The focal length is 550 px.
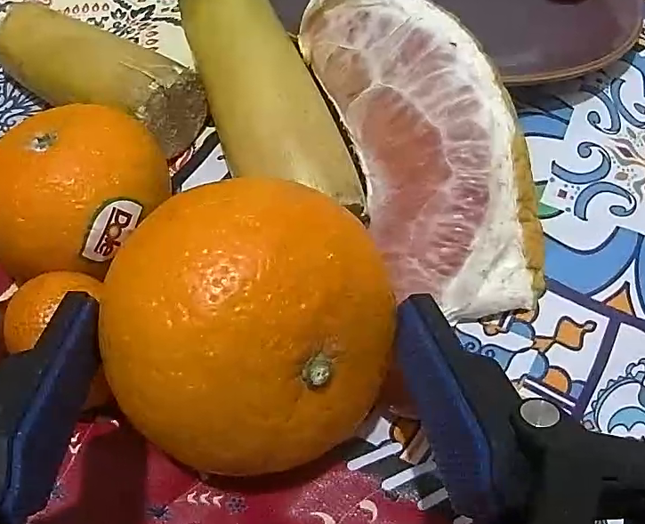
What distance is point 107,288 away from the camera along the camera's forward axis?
0.11 meters

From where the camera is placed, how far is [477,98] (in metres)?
0.14

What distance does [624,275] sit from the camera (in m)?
0.15

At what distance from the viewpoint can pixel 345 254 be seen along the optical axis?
0.11 metres

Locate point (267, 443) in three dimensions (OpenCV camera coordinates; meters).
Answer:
(-0.010, 0.036, 0.105)

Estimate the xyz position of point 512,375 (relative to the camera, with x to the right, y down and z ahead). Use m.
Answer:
(0.051, 0.031, 0.140)

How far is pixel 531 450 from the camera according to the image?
0.252 feet

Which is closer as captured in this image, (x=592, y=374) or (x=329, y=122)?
(x=592, y=374)

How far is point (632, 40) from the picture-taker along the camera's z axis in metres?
0.19

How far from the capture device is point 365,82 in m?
0.16

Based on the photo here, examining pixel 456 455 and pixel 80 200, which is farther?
pixel 80 200

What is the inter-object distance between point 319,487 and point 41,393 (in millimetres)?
72

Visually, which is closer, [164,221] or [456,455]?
[456,455]

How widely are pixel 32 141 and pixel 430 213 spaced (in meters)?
0.11

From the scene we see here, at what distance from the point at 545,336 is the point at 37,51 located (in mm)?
208

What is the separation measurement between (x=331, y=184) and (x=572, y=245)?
3.06 inches

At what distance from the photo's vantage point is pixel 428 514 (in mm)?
120
